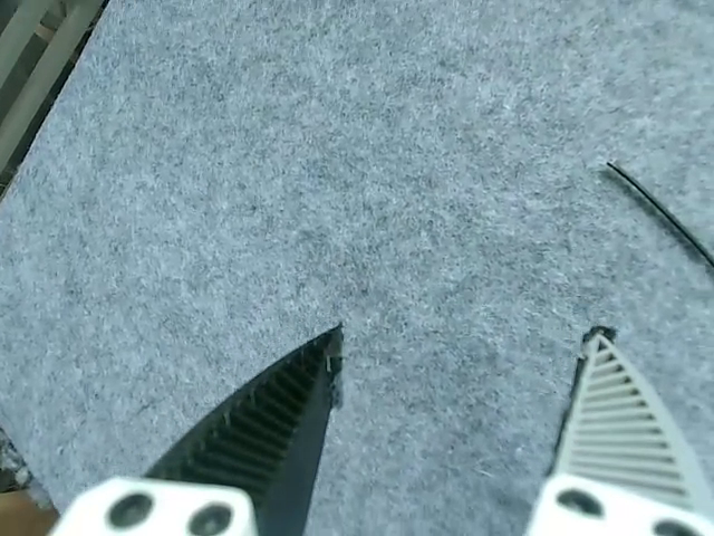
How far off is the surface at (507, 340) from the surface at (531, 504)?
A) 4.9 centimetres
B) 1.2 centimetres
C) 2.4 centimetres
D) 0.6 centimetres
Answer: A)
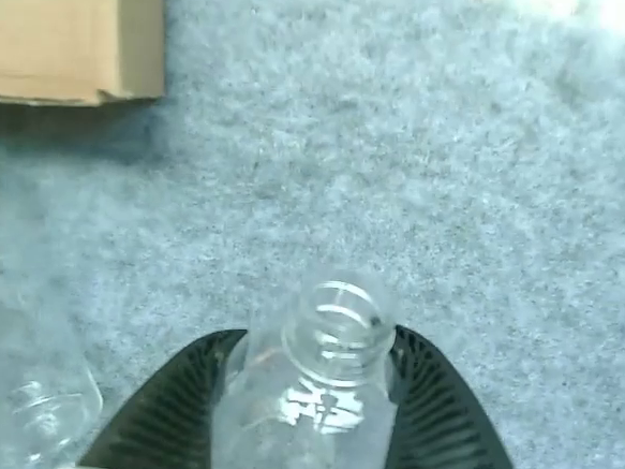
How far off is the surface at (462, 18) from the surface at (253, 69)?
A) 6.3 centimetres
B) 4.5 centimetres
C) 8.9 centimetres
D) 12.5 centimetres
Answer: A)
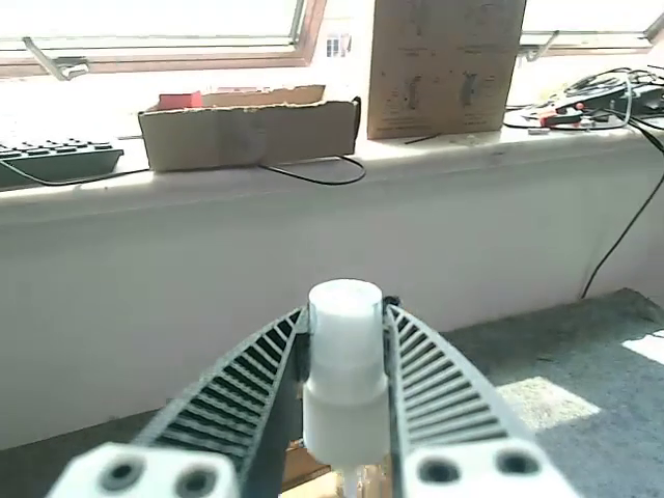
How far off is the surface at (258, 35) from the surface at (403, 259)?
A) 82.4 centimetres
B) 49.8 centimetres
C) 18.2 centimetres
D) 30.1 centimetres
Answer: B)
